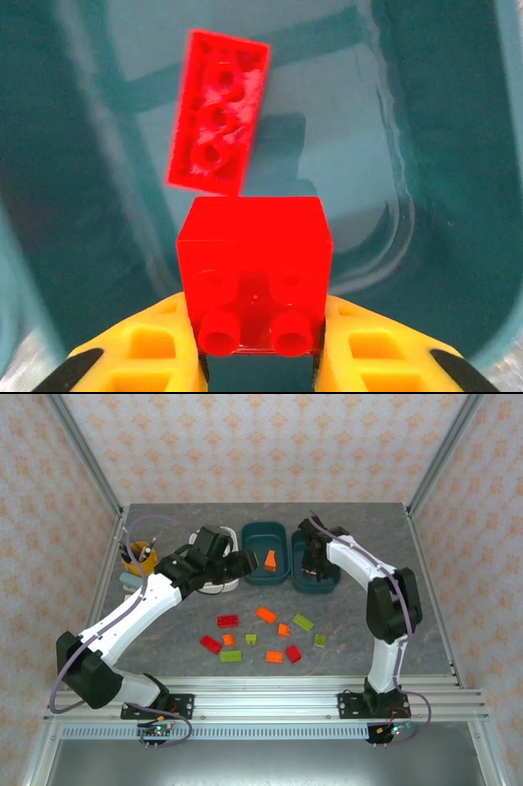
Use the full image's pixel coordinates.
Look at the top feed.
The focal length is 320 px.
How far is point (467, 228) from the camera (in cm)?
12.2
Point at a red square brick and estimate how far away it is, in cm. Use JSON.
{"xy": [255, 261], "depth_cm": 6.5}
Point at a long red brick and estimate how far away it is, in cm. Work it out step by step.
Position in the image: (218, 112)
Opposite edges: (203, 190), (231, 37)
Apparent size = √((231 − 203)² + (190 − 37)²) = 156 px
Real size ≈ 6.4 cm
Distance from the camera = focal length × real size ÷ apparent size = 320 × 6.4 ÷ 156 = 13.1 cm
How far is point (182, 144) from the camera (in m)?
0.136
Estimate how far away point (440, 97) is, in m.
0.118
